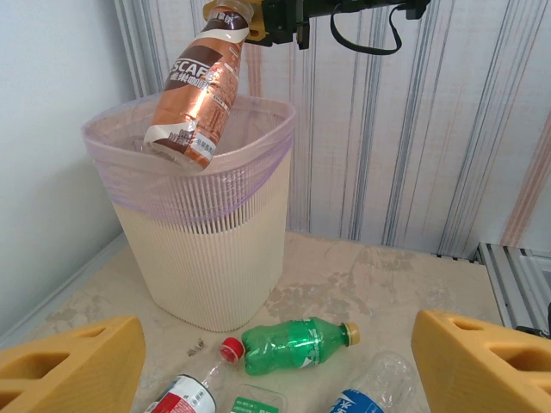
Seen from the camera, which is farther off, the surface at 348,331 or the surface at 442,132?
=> The surface at 442,132
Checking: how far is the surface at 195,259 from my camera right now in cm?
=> Roughly 42 centimeters
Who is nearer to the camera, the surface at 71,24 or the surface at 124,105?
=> The surface at 124,105
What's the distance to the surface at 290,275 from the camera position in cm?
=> Roughly 62 centimeters
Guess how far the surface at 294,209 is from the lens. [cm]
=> Roughly 79 centimeters
